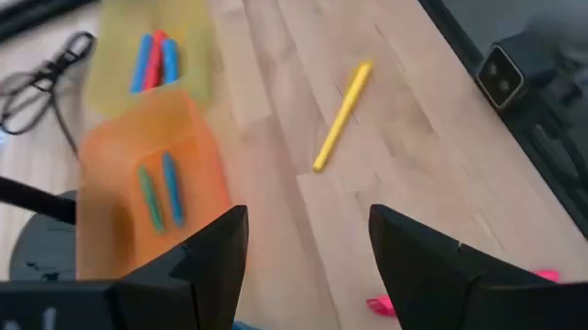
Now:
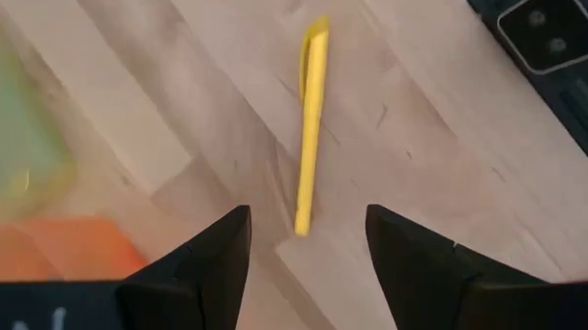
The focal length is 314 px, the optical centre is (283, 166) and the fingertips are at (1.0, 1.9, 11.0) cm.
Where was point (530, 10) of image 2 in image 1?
[489, 64]
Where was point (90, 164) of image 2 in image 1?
[218, 105]
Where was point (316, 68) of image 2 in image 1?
[358, 82]
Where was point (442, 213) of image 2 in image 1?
[417, 188]
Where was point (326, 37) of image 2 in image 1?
[369, 67]
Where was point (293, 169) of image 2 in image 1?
[325, 132]
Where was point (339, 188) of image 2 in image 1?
[350, 151]
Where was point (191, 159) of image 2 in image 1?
[270, 114]
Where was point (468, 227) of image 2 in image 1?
[435, 202]
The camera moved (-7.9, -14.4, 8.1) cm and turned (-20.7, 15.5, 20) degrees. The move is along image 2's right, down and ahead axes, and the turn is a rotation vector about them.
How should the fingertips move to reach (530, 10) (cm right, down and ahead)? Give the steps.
Same point in image 1: (489, 64)
Lens distortion: small
Without the rotation = (489, 64) rotated by (20.7, -15.5, -20) degrees = (347, -122)
Disparity in x = 347 − 530 = -183 px
Pixels from centre = 347 − 283 = 64 px
Depth = (focal length × move right − pixels from centre × move ahead) / disparity = (314 × (-7.9) − 64 × 8.1) / (-183) = (-2480.6 − 518.4) / (-183) = -2999 / (-183) = 16.4 cm
Right of the camera ≈ 13.1 cm
Down from the camera ≈ -8.3 cm
From the fingertips = (right, down, depth) − fingertips = (13.1, -8.3, 16.4) − (1.0, 1.9, 11.0) = (12.1, -10.2, 5.4) cm
Between the fingers? no
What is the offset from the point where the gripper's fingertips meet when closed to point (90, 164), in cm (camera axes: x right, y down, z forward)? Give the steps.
Same point in image 1: (218, 105)
Lens distortion: small
Without the rotation = (218, 105) rotated by (20.7, -15.5, -20) degrees = (59, 11)
Disparity in y = 11 − 164 = -153 px
Pixels from centre = 11 − 166 = -155 px
Depth = (focal length × move down − pixels from centre × move ahead) / disparity = (314 × (-14.4) − (-155) × 8.1) / (-153) = (-4521.6 − (-1255.5)) / (-153) = -3266.1 / (-153) = 21.3 cm
Right of the camera = (x − centre x) × depth / focal length = (90 − 283) × 21.3 / 314 = -13.1 cm
Down from the camera = (y − centre y) × depth / focal length = (164 − 166) × 21.3 / 314 = -0.1 cm
From the fingertips = (right, down, depth) − fingertips = (-13.1, -0.1, 21.3) − (1.0, 1.9, 11.0) = (-14.1, -2.0, 10.3) cm
Between the fingers? no
